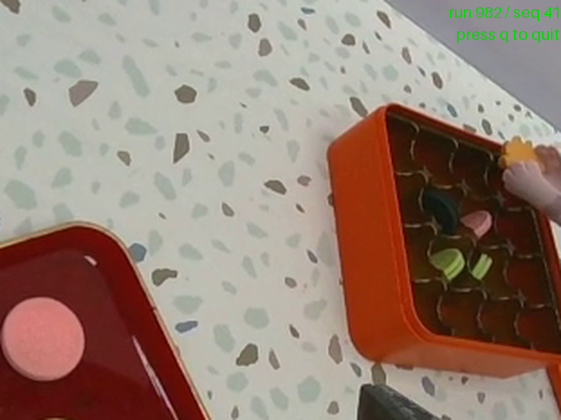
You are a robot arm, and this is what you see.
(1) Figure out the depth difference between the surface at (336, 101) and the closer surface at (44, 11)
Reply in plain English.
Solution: Roughly 14.3 centimetres farther from the camera.
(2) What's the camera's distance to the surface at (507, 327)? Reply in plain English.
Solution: That's 54.1 centimetres.
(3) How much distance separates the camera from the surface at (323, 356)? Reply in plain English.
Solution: 47.4 centimetres or so.
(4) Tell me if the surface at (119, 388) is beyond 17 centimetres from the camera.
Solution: yep
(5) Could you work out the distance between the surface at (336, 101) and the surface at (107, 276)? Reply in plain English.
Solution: About 27.8 centimetres.
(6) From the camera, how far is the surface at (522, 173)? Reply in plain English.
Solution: 52.5 centimetres from the camera.
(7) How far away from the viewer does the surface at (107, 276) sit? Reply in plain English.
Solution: I'd estimate 39.8 centimetres.
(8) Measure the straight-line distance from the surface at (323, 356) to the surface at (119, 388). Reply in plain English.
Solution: Approximately 15.4 centimetres.
